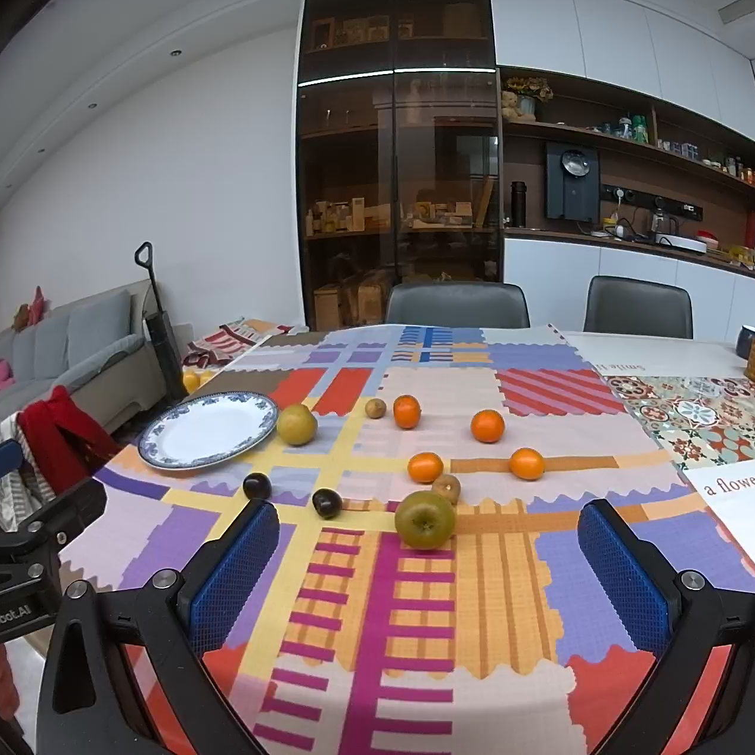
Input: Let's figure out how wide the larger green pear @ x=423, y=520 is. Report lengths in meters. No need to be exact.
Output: 0.05 metres
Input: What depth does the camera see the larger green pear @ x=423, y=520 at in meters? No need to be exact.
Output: 0.27 metres
